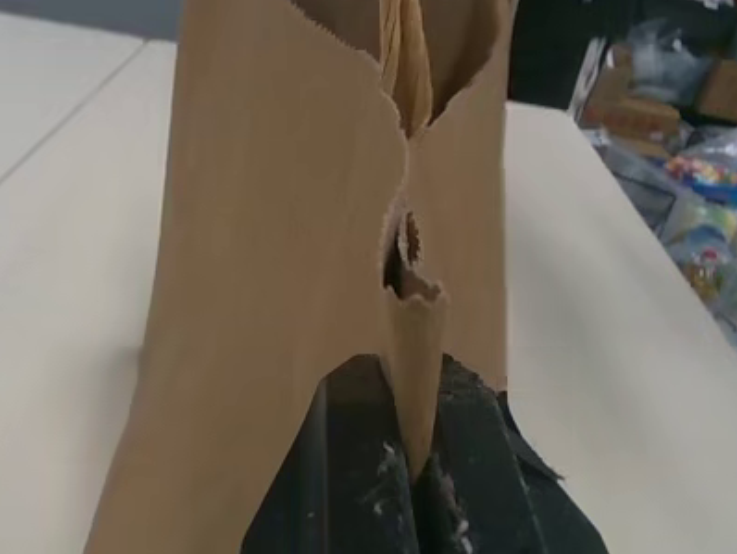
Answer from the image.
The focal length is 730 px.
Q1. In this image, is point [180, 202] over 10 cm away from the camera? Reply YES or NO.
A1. YES

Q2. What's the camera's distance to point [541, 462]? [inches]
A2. 2.8 in

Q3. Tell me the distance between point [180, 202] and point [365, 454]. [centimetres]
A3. 15.0 cm

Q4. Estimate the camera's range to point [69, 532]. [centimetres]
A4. 19.7 cm

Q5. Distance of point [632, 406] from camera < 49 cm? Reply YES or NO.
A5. YES

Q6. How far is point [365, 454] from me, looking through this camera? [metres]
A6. 0.065 m

